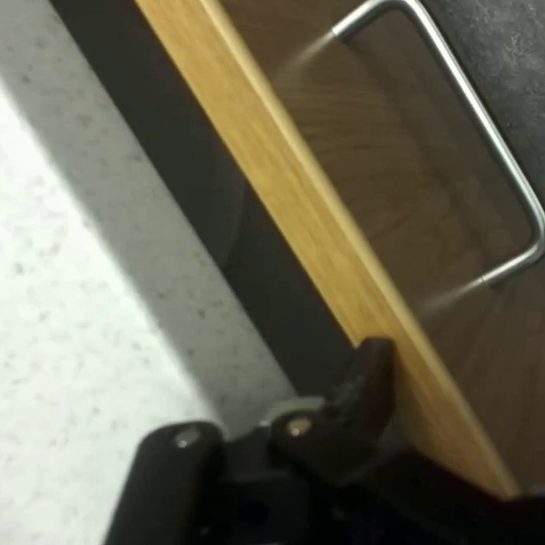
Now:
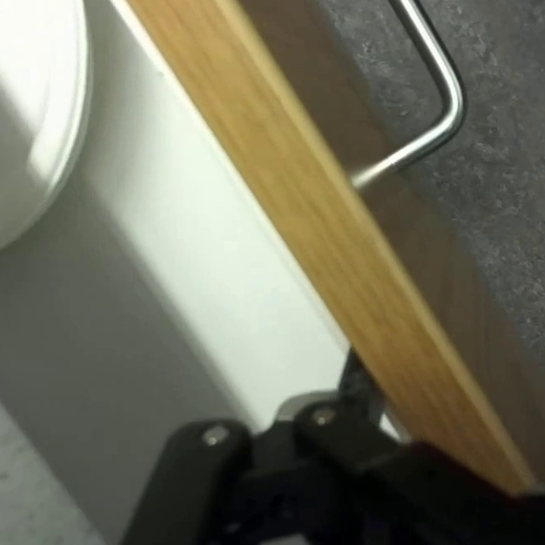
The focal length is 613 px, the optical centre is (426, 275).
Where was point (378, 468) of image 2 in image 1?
on the gripper
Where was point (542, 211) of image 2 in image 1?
out of view
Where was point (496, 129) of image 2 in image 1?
out of view
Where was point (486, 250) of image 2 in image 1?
out of view
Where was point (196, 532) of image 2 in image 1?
on the gripper
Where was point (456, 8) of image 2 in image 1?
out of view
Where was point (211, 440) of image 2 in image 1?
on the gripper
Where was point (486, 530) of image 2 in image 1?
on the gripper
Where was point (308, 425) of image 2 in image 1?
on the gripper
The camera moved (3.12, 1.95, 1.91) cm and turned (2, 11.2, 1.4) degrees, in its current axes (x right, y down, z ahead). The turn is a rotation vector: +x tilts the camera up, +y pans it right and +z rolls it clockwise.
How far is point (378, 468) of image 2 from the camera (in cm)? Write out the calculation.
Same point in image 1: it moves with the camera, so can't triangulate
Estimated depth ≈ 9.3 cm
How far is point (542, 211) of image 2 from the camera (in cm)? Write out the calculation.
Same point in image 1: out of view, so can't triangulate
Estimated depth ≈ 91.2 cm
